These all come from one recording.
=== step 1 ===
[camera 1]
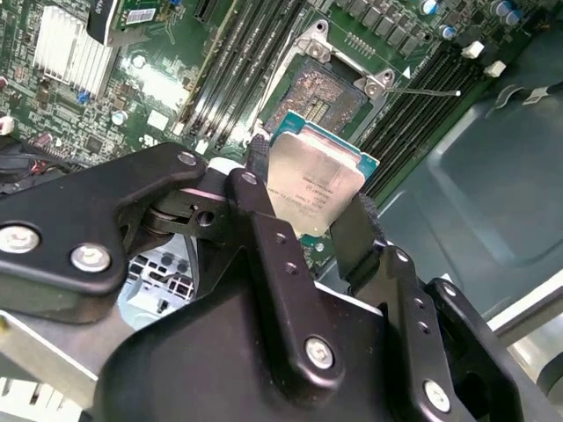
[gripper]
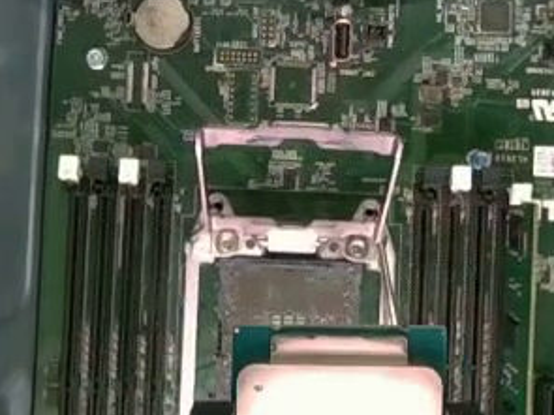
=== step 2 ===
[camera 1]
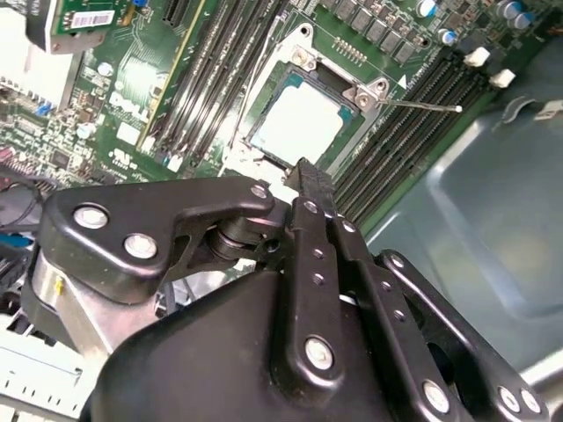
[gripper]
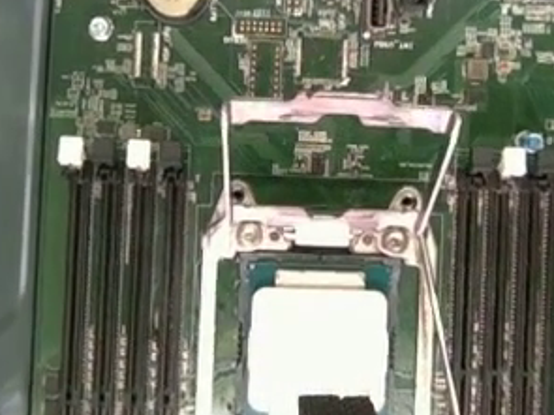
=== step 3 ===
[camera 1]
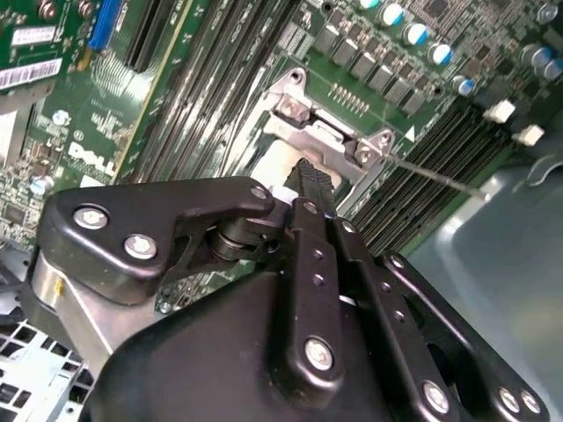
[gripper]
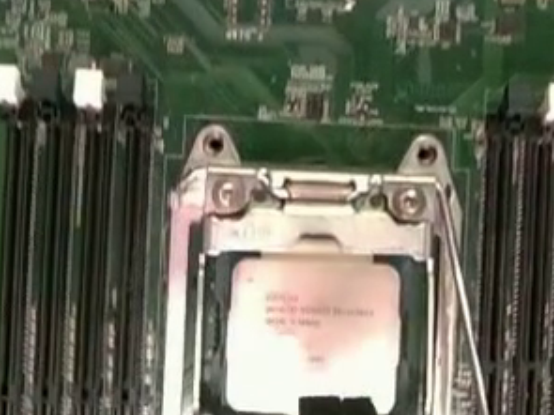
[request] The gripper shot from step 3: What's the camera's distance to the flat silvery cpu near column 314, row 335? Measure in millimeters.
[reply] Roughly 192 mm.
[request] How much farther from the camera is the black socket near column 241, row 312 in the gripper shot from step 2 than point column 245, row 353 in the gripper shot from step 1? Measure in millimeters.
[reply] 85 mm.
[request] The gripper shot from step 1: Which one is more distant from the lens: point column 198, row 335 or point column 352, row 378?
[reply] Point column 198, row 335.
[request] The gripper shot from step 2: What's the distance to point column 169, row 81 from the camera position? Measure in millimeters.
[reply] Roughly 240 mm.
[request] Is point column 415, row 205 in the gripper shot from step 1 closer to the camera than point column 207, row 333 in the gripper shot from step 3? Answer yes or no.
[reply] No.
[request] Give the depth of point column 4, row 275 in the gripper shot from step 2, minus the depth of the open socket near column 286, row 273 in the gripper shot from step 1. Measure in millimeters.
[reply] -49 mm.
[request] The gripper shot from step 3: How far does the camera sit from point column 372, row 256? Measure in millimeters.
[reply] Roughly 191 mm.
